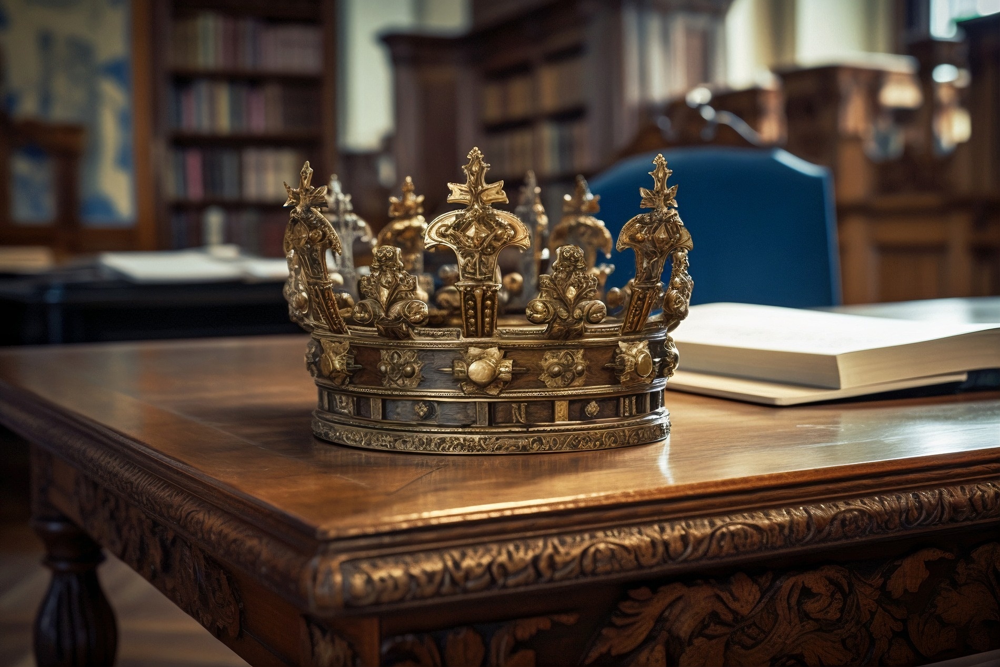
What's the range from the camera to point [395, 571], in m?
Approx. 0.728 m
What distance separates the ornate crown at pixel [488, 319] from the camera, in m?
Approx. 0.895 m
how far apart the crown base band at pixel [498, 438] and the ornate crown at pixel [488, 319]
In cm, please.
Approx. 6.4 cm
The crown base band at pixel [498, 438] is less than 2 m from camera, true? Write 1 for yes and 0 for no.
1
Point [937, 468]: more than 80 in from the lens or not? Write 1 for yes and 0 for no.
0
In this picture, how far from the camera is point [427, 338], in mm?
Approx. 906 mm
